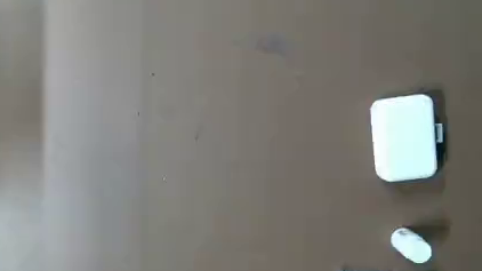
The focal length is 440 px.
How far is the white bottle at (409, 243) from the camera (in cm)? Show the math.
Real span ≈ 5.6 cm
Opposite edges: (394, 232), (428, 259)
Span in the image = √((428 − 394)² + (259 − 232)²) = 43 px
Distance = focal length × real span / span in the image = 440 × 5.6 / 43 = 57.3 cm
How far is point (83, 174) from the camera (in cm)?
60.7
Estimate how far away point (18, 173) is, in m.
0.608
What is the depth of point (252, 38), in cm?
58.1
